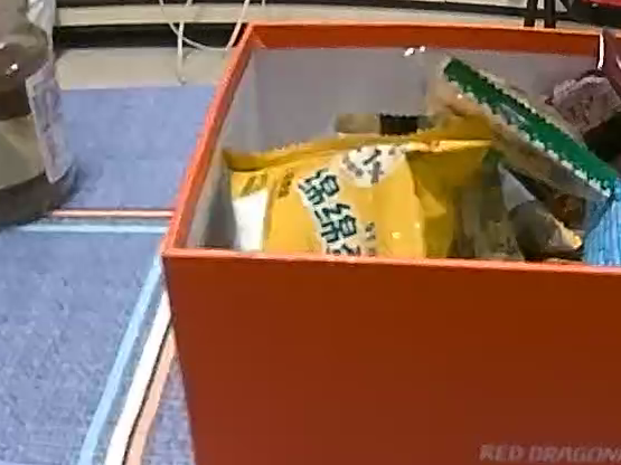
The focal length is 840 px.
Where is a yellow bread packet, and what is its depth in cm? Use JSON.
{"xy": [340, 192], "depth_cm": 24.7}
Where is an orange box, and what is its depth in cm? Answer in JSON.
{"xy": [346, 385], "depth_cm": 22.6}
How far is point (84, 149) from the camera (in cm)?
47.7
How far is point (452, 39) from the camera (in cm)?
33.0
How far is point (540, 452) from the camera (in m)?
0.234
